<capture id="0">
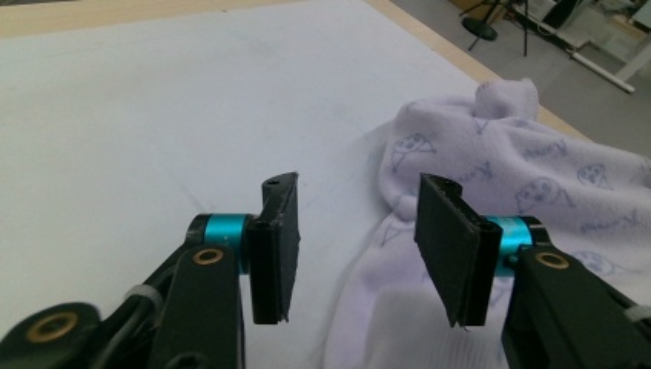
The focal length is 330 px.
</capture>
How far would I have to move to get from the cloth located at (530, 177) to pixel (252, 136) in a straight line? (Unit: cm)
about 16.8 cm

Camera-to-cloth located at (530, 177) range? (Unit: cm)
about 18.4 cm

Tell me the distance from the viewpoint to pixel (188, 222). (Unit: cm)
about 16.8 cm

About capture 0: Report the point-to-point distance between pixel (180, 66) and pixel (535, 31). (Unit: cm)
about 323.3 cm

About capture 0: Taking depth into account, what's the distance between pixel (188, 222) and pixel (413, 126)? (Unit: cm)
about 14.4 cm

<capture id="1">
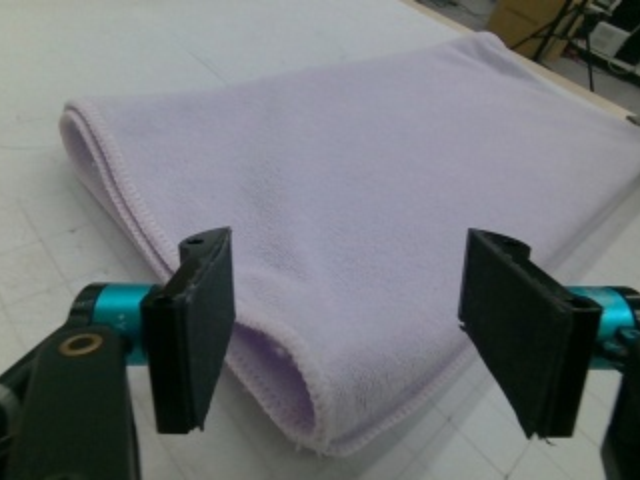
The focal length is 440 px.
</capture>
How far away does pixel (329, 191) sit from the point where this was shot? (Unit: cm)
about 20.8 cm

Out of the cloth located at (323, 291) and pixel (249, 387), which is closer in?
pixel (249, 387)

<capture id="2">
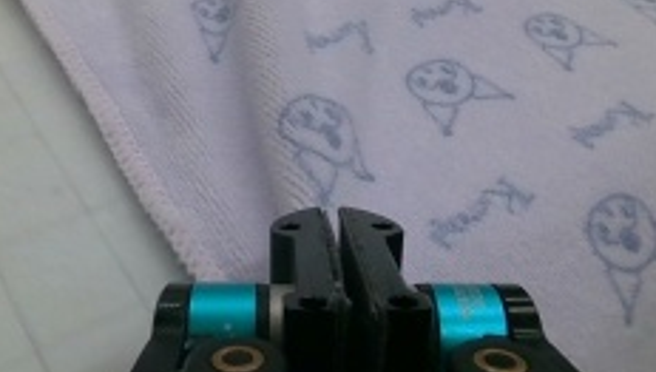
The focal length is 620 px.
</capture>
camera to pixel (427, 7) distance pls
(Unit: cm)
about 20.3 cm

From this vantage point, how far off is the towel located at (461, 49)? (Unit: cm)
about 19.3 cm

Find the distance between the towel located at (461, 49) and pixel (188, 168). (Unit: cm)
about 10.4 cm

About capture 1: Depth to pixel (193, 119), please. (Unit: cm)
about 21.5 cm

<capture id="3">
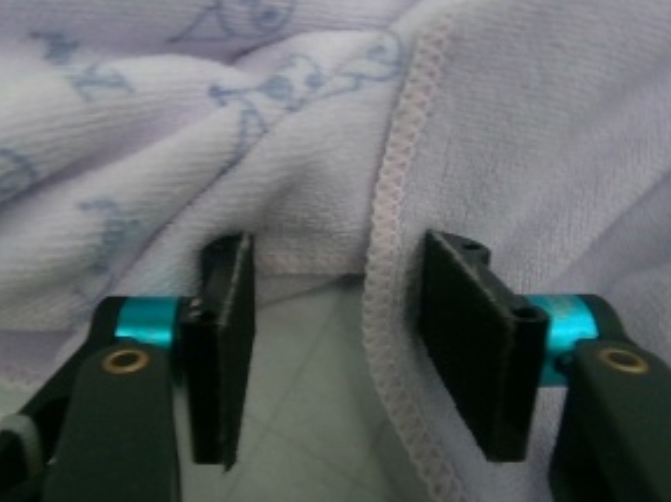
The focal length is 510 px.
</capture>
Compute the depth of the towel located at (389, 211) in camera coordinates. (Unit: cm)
about 10.2 cm

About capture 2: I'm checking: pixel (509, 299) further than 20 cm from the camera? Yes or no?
no

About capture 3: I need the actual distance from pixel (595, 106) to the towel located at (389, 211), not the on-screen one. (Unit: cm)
about 4.9 cm

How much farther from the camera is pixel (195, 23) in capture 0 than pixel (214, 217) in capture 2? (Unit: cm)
16.3 cm

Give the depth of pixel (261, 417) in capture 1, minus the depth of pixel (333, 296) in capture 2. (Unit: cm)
5.7 cm

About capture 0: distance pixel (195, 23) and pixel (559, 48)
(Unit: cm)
about 323.9 cm

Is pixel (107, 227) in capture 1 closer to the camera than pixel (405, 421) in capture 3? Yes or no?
no

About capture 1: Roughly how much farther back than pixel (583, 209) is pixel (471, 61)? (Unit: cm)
about 12.2 cm

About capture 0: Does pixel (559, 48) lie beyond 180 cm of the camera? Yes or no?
yes

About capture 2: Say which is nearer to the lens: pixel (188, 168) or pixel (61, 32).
pixel (188, 168)

